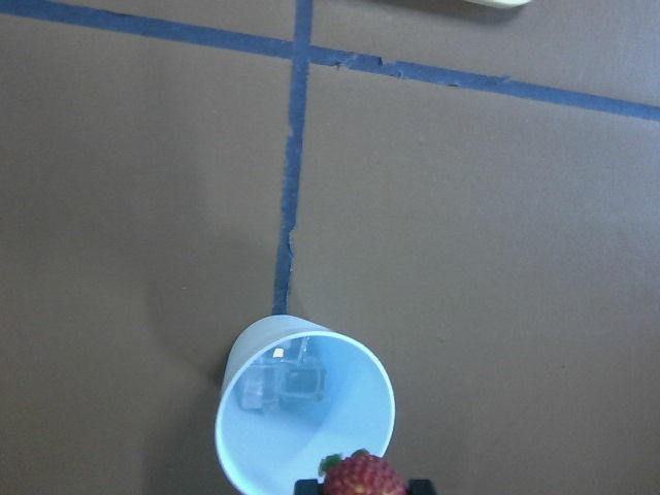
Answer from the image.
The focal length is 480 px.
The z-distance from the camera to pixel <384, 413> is 8.6 in.
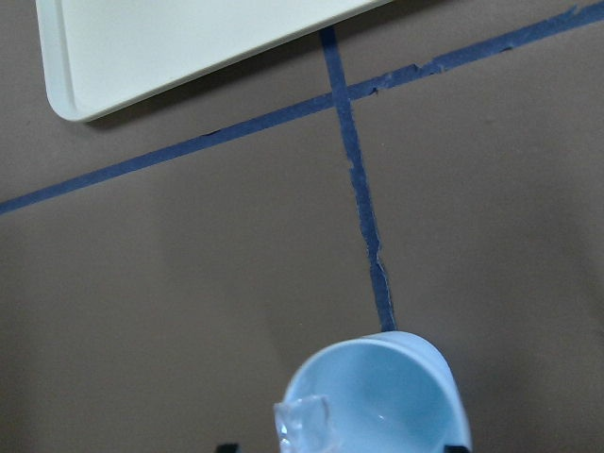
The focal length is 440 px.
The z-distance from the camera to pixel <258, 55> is 11.8 in.
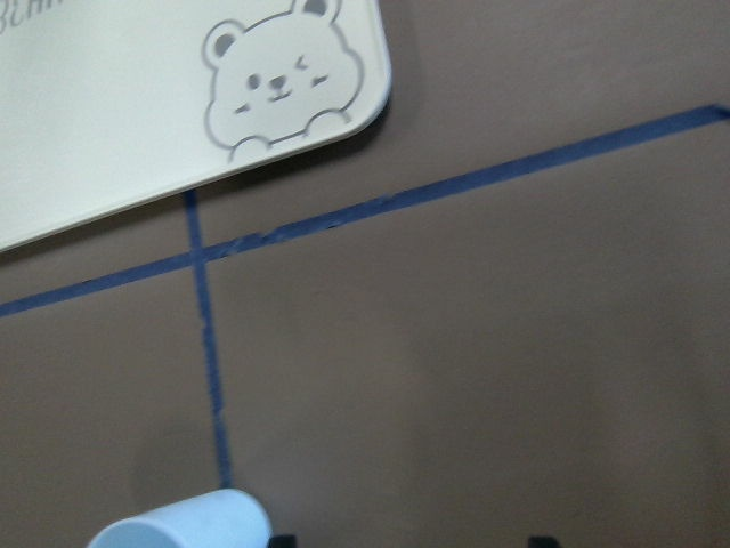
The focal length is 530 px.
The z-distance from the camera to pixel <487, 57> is 12.0 in.
